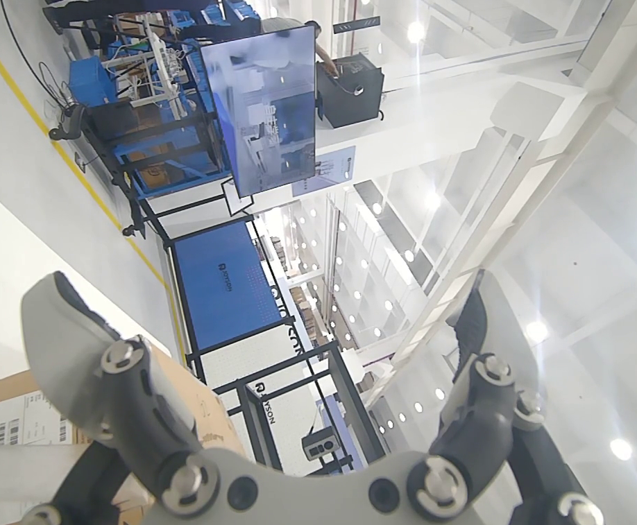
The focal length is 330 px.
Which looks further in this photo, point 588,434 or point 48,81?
point 588,434

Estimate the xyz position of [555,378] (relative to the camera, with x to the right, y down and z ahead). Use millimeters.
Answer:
(3378, 1650, 4629)

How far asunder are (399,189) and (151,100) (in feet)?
13.152

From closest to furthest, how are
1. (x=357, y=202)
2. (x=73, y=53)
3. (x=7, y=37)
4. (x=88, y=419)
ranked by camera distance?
(x=88, y=419) < (x=7, y=37) < (x=73, y=53) < (x=357, y=202)

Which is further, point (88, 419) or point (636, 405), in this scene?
point (636, 405)

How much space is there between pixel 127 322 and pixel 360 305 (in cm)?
632.8

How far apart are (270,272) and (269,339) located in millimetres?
776

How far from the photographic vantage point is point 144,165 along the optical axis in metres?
2.749

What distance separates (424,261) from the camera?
19.641 feet

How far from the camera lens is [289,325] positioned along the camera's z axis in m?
3.529

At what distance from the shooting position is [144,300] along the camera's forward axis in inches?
107.17

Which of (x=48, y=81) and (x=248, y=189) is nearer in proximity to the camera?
(x=48, y=81)

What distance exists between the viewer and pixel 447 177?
5147 millimetres

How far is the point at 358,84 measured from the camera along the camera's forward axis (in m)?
3.420

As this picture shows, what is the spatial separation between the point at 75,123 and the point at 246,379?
2059 millimetres

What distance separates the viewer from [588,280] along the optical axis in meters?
4.195

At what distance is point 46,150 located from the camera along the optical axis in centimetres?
186.6

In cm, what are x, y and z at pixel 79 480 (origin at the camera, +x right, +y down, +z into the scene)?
(-5.6, 5.1, 7.4)

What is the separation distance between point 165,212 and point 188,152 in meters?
0.994

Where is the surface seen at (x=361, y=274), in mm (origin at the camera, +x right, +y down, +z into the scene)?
(866, 250, 6683)

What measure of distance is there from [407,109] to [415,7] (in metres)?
1.554

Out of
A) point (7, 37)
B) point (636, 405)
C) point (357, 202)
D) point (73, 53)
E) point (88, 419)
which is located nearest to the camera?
point (88, 419)

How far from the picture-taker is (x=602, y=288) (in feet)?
13.307
